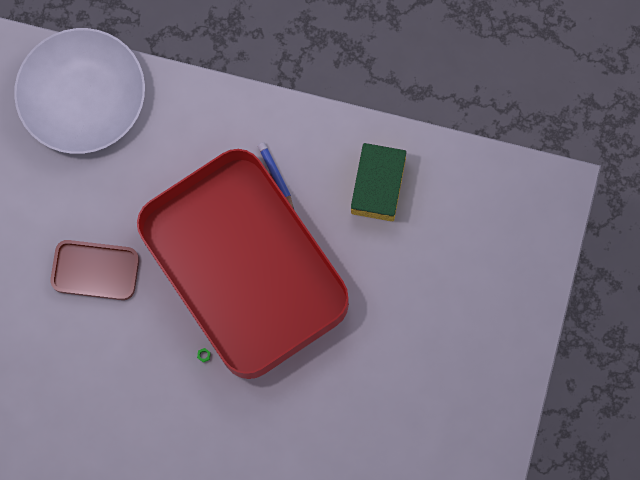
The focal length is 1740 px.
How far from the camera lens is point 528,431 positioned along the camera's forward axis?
224.3 centimetres

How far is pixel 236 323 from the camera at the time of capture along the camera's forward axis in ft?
7.480

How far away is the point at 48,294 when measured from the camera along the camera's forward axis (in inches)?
90.47

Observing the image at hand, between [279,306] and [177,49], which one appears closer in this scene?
[279,306]

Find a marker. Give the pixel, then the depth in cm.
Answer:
(274,171), 231.4 cm

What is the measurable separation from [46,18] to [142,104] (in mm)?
1046

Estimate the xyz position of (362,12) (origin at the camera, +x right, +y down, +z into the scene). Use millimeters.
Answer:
(80, -428, 3277)

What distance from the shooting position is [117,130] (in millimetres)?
2324

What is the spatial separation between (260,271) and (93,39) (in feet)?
1.275

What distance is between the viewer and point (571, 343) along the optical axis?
3.132 m

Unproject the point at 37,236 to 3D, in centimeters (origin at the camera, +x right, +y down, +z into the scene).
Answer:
(-37.5, -0.5, 231.5)

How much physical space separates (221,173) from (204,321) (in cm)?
20.1

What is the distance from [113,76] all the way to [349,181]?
1.151ft

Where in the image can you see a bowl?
(79,90)

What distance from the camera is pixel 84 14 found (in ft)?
10.797

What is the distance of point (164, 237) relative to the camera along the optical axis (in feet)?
7.570

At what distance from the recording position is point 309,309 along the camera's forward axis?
228.1 centimetres

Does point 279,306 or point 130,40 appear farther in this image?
point 130,40
